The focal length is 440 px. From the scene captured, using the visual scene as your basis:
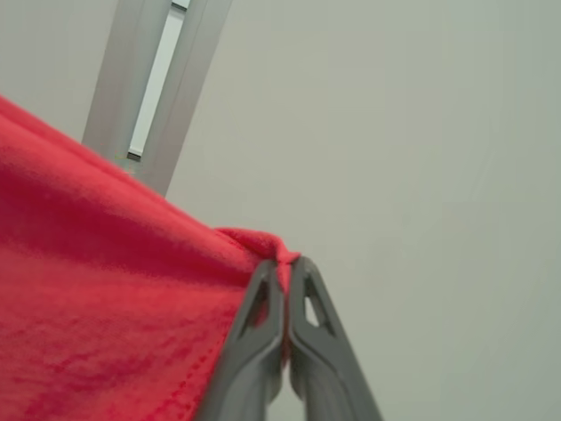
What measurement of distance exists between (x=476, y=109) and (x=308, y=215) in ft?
0.590

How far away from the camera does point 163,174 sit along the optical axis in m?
0.400

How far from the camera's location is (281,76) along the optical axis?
1.273 feet

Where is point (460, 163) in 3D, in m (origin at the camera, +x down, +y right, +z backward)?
(-0.044, 0.169, -0.419)

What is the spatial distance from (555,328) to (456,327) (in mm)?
112

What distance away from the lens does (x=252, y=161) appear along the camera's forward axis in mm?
404

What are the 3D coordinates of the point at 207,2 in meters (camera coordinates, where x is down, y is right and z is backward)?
(-0.175, -0.061, -0.378)

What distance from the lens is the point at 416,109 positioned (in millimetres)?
403

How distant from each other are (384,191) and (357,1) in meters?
0.166

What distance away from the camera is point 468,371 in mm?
478

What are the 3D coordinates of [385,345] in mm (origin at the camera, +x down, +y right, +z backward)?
(144, 112, -462)

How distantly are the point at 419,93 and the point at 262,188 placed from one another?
16.3 cm

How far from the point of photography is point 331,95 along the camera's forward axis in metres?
0.395

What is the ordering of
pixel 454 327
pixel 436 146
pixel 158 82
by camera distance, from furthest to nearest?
pixel 454 327 → pixel 436 146 → pixel 158 82

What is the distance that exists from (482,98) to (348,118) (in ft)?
0.400

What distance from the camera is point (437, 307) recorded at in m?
0.456

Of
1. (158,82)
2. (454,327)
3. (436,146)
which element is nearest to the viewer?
(158,82)

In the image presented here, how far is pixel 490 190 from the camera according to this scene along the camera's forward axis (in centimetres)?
42.7

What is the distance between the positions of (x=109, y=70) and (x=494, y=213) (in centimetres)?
37.9

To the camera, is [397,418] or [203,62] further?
[397,418]

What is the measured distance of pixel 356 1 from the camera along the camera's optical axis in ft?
1.234

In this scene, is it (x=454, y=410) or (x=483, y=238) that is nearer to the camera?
(x=483, y=238)
